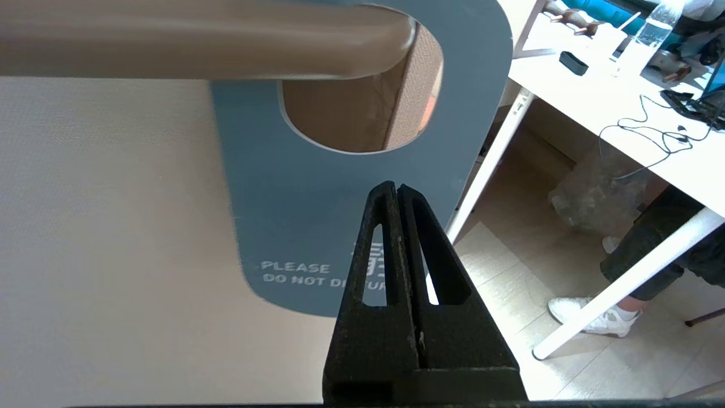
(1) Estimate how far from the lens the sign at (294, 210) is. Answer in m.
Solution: about 0.151m
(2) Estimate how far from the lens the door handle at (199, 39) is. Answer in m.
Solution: about 0.083m
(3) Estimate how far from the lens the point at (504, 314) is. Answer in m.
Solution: about 1.305m
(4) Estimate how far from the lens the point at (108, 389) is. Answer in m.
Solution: about 0.341m
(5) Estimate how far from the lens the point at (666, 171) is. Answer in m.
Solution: about 0.723m
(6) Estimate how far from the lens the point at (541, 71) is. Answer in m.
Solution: about 0.923m
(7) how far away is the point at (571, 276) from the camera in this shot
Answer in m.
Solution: about 1.487m
